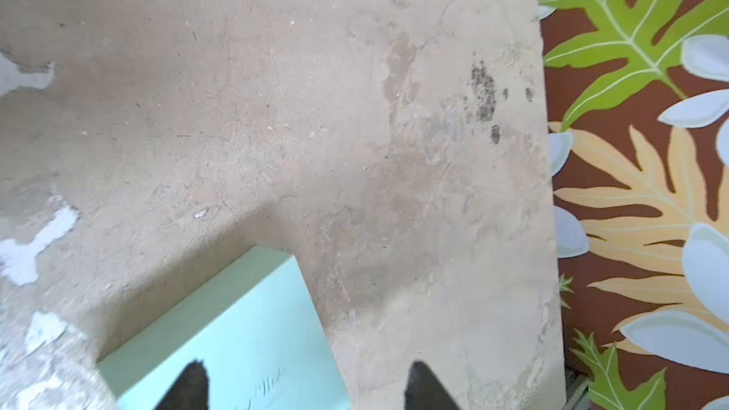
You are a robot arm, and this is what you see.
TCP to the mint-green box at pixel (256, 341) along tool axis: 6.9 centimetres
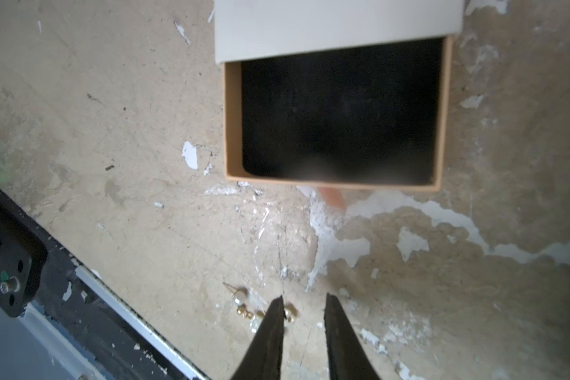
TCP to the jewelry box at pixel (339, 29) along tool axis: 3.0 centimetres
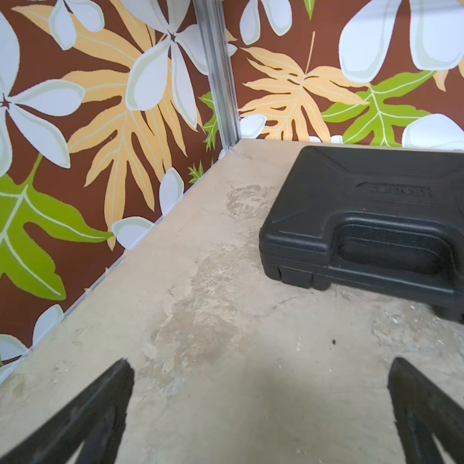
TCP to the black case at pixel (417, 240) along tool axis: 13.5 centimetres
